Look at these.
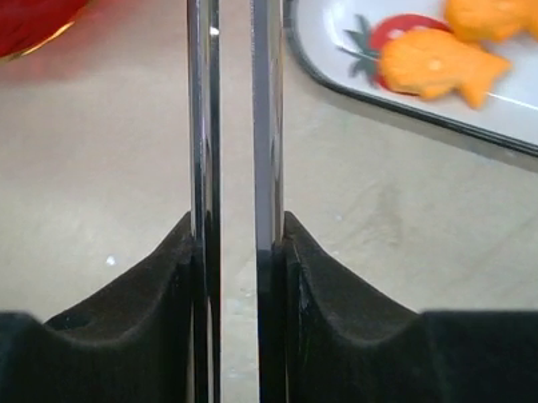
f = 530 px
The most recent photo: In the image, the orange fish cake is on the right.
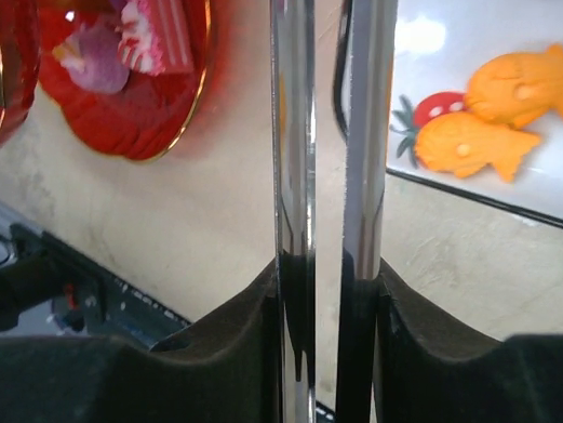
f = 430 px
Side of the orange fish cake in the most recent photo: right.
